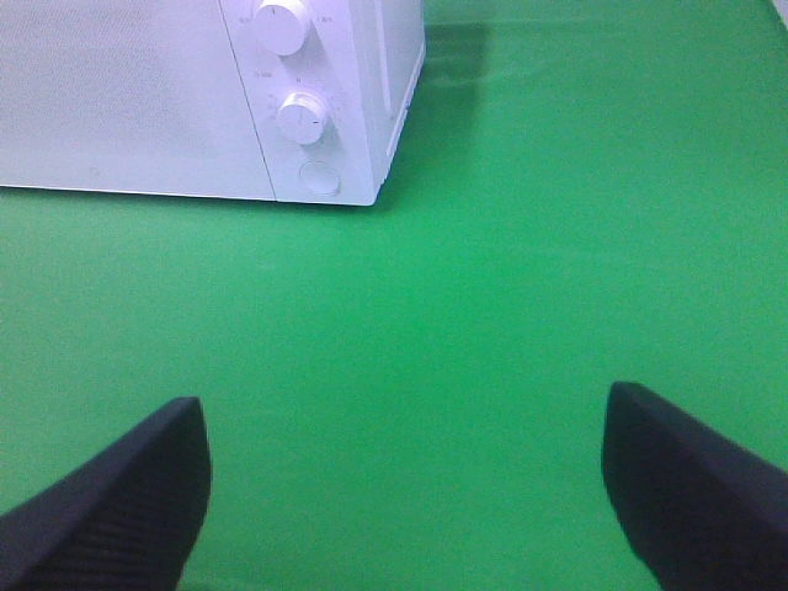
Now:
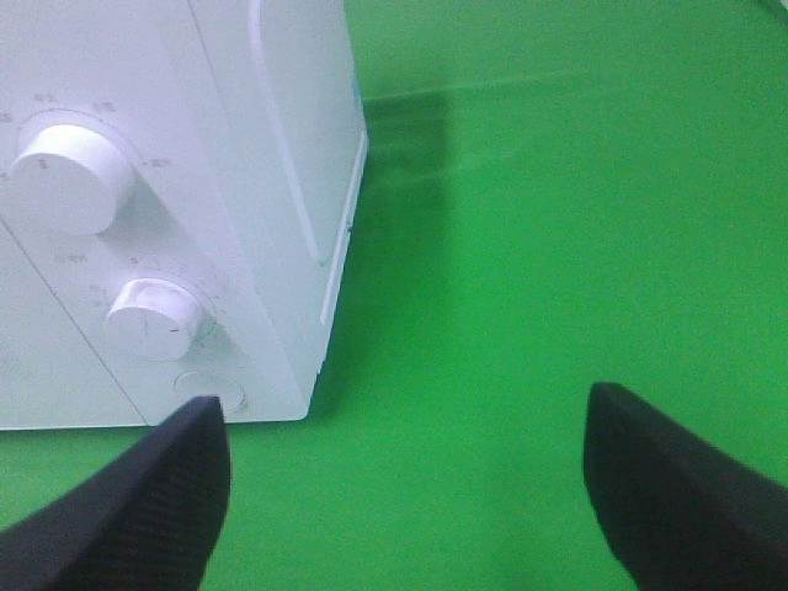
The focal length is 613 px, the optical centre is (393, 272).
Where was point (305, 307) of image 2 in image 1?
[380, 138]
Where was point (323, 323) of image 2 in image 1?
[387, 155]
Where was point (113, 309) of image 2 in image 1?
[284, 105]
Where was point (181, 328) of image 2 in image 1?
[319, 121]
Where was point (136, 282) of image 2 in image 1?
[296, 93]
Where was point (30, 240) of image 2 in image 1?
[242, 61]
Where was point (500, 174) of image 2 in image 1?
[520, 86]
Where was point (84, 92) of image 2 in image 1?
out of view
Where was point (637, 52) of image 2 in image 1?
[646, 9]
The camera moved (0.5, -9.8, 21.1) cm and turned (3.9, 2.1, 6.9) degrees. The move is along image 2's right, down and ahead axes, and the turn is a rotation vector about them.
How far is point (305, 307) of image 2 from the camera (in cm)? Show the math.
In image 1: (380, 138)
Lens distortion: small
With the camera's turn undone = (380, 138) rotated by (-3.9, -2.1, -6.9) degrees = (344, 185)
Shift in y = 185 - 307 = -122 px
Pixels from centre = 185 - 272 = -87 px
Depth = (focal length * move down - pixels from centre * move ahead) / shift = (613 * (-9.8) - (-87) * 21.1) / (-122) = (-6007.4 - (-1835.7)) / (-122) = -4171.7 / (-122) = 34.2 cm
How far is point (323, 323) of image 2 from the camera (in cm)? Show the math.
In image 1: (387, 155)
Lens distortion: small
With the camera's turn undone = (387, 155) rotated by (-3.9, -2.1, -6.9) degrees = (353, 200)
Shift in y = 200 - 323 = -123 px
Pixels from centre = 200 - 272 = -72 px
Depth = (focal length * move down - pixels from centre * move ahead) / shift = (613 * (-9.8) - (-72) * 21.1) / (-123) = (-6007.4 - (-1519.2)) / (-123) = -4488.2 / (-123) = 36.5 cm
